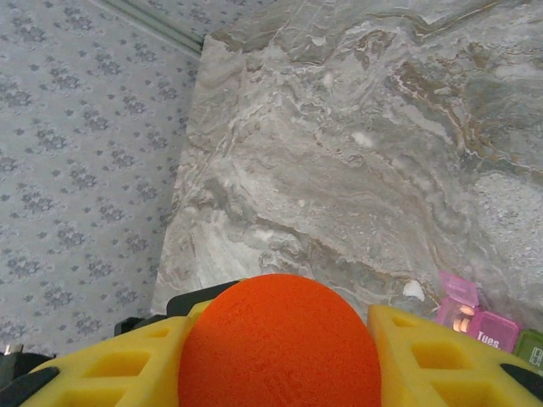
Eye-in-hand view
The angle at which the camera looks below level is 44°.
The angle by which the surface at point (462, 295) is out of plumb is 30°.
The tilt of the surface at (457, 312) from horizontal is 20°.
